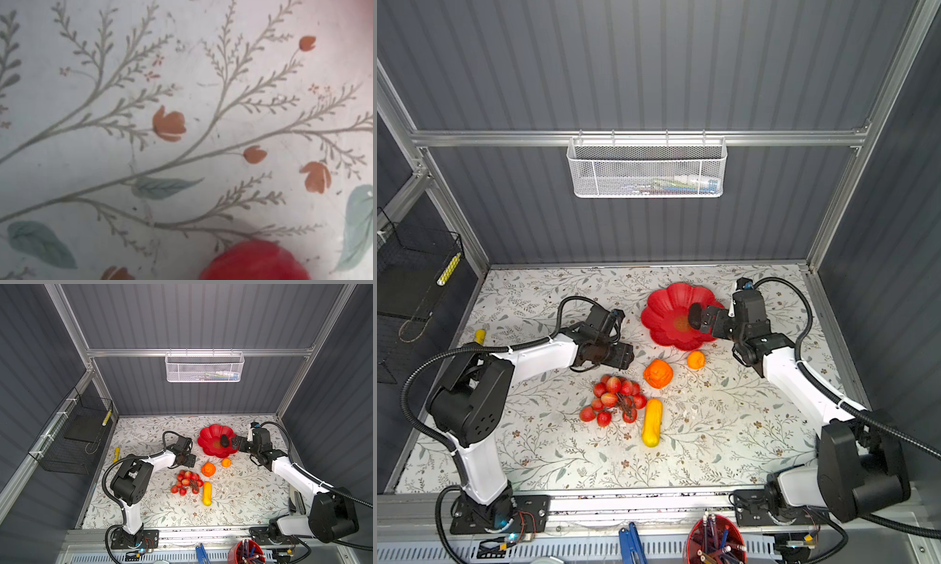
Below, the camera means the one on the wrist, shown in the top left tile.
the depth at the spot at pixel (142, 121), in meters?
0.117
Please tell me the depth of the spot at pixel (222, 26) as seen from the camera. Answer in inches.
4.7
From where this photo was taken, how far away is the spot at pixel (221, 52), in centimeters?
11.9
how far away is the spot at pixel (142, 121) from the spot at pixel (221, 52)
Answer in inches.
1.4
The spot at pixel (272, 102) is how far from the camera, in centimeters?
11.5
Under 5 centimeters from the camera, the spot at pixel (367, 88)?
No
